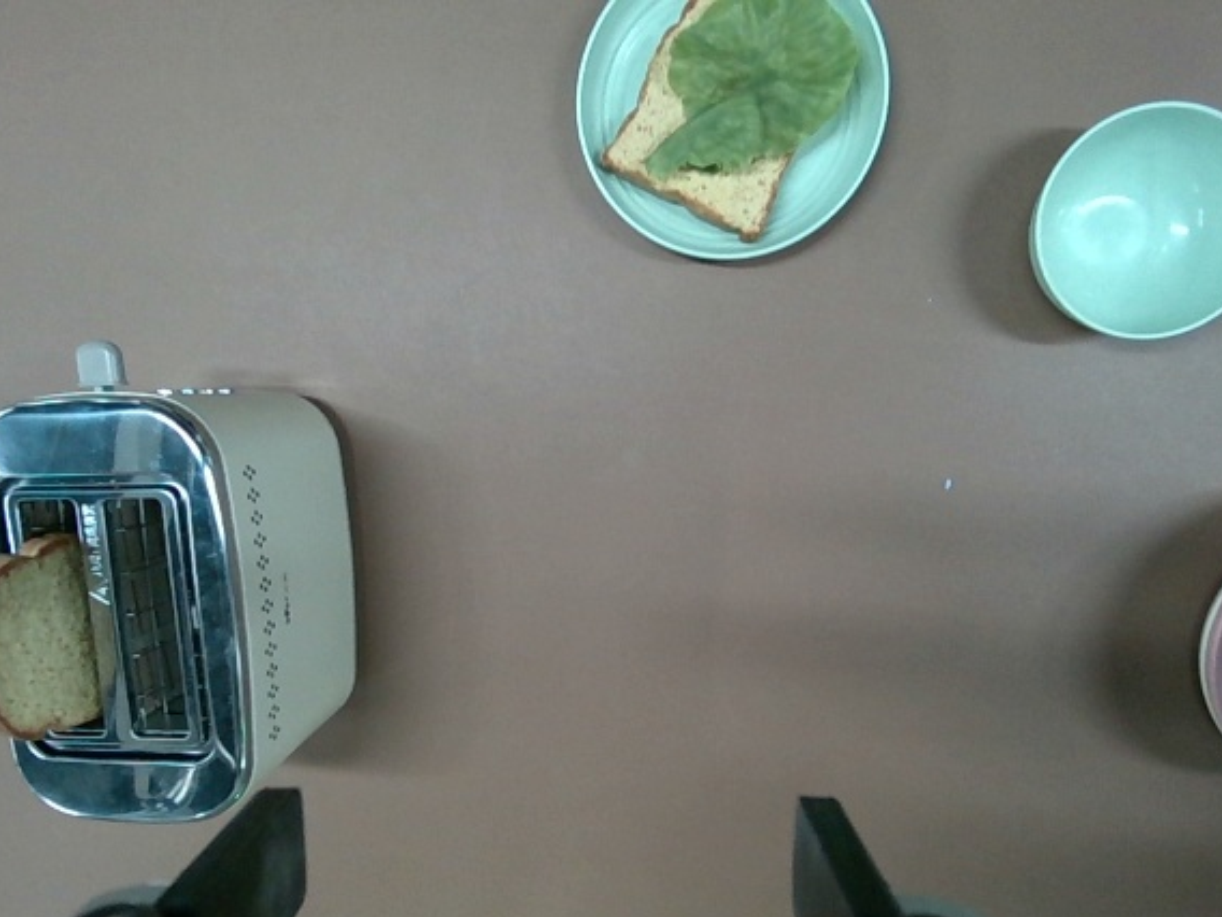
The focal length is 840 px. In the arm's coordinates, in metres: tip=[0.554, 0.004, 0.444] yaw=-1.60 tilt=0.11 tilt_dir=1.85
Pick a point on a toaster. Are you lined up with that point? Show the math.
Toaster: pixel (168, 603)
Where the gripper would land: (655, 537)
Offset right in the picture ≈ -0.283 m
Offset up in the picture ≈ -0.020 m
Picture right, in the arm's axes = (cos(yaw), sin(yaw)) = (cos(-1.60), sin(-1.60)) = (-0.029, -1.000)
Picture up, in the arm's axes = (-sin(yaw), cos(yaw)) = (1.000, -0.029)
Move = offset right × picture right + offset up × picture up = -0.283 × (-0.029, -1.000) + (-0.020) × (1.000, -0.029) = (-0.012, 0.284) m
Target = tip + move = (0.554, 0.004) + (-0.012, 0.284) = (0.542, 0.288) m
Distance to move = √((-0.012)² + 0.284²) = 0.284 m
Lined up (within 0.02 m)? 0.284 ≥ 0.02, so no
